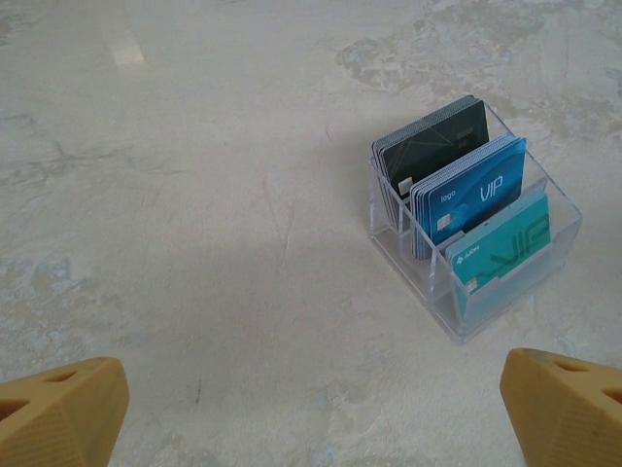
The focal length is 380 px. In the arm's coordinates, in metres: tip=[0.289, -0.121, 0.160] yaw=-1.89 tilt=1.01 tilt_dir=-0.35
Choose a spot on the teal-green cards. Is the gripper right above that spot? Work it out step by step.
Teal-green cards: pixel (505, 248)
Going straight down, the gripper lands at: (297, 422)
Error right in the picture ≈ 0.129 m
Error up in the picture ≈ 0.095 m
Picture right, in the arm's axes = (cos(yaw), sin(yaw)) = (cos(-1.89), sin(-1.89)) = (-0.314, -0.949)
Picture up, in the arm's axes = (-sin(yaw), cos(yaw)) = (0.949, -0.314)
Move = error right × picture right + error up × picture up = 0.129 × (-0.314, -0.949) + 0.095 × (0.949, -0.314) = (0.050, -0.152) m
Goal = tip + move = (0.289, -0.121) + (0.050, -0.152) = (0.339, -0.273) m
Distance to move = √(0.050² + (-0.152)²) = 0.160 m
Lined up (within 0.02 m)? 0.160 ≥ 0.02, so no
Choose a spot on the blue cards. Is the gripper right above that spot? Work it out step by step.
Blue cards: pixel (476, 195)
Going straight down, the gripper lands at: (297, 422)
Error right in the picture ≈ 0.112 m
Error up in the picture ≈ 0.127 m
Picture right, in the arm's axes = (cos(yaw), sin(yaw)) = (cos(-1.89), sin(-1.89)) = (-0.314, -0.949)
Picture up, in the arm's axes = (-sin(yaw), cos(yaw)) = (0.949, -0.314)
Move = error right × picture right + error up × picture up = 0.112 × (-0.314, -0.949) + 0.127 × (0.949, -0.314) = (0.085, -0.146) m
Goal = tip + move = (0.289, -0.121) + (0.085, -0.146) = (0.374, -0.267) m
Distance to move = √(0.085² + (-0.146)²) = 0.169 m
Lined up (within 0.02 m)? 0.169 ≥ 0.02, so no
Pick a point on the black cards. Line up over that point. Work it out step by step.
Black cards: pixel (437, 146)
Going straight down, the gripper lands at: (297, 422)
Error right in the picture ≈ 0.085 m
Error up in the picture ≈ 0.152 m
Picture right, in the arm's axes = (cos(yaw), sin(yaw)) = (cos(-1.89), sin(-1.89)) = (-0.314, -0.949)
Picture up, in the arm's axes = (-sin(yaw), cos(yaw)) = (0.949, -0.314)
Move = error right × picture right + error up × picture up = 0.085 × (-0.314, -0.949) + 0.152 × (0.949, -0.314) = (0.118, -0.128) m
Goal = tip + move = (0.289, -0.121) + (0.118, -0.128) = (0.407, -0.249) m
Distance to move = √(0.118² + (-0.128)²) = 0.174 m
Lined up to begin with (within 0.02 m)? 0.174 ≥ 0.02, so no
